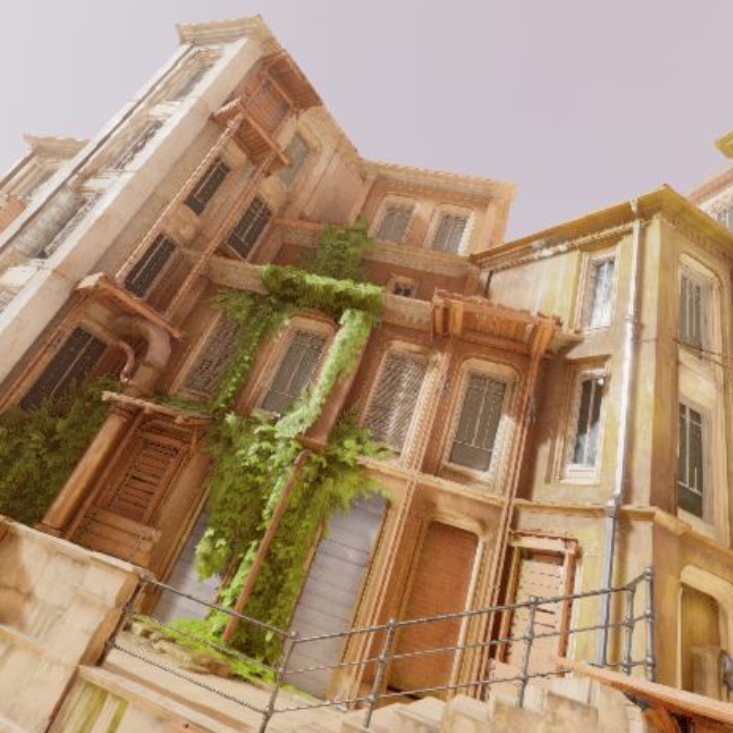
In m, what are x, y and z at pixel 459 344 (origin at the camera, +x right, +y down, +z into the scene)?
(2.58, -0.67, 13.75)

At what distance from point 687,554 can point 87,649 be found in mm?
9690

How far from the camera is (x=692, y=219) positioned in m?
12.9

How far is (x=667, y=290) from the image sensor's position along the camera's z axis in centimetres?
1180

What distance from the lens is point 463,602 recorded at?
11282 millimetres

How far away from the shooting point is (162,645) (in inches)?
375

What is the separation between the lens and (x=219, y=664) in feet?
31.1

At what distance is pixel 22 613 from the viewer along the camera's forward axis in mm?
6750

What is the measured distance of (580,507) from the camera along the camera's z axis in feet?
33.8

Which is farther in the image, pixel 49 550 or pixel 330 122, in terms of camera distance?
pixel 330 122

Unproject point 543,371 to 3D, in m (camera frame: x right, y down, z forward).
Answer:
(4.66, 0.07, 13.11)

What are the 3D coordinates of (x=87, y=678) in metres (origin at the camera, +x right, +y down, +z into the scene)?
(-3.09, 3.43, 6.18)

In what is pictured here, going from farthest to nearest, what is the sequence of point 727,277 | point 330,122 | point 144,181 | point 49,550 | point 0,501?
1. point 330,122
2. point 144,181
3. point 727,277
4. point 0,501
5. point 49,550

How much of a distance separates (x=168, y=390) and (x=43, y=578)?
7.65 metres

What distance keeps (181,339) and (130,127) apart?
27.6 ft

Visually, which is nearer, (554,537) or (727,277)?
(554,537)

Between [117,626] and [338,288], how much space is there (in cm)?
963

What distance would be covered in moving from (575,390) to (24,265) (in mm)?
15337

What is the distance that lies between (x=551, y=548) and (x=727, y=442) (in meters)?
4.82

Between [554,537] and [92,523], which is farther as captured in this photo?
[92,523]

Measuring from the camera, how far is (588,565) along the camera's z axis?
32.1 ft

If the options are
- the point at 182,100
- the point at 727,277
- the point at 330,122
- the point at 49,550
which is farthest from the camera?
the point at 330,122

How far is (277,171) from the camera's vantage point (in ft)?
65.0
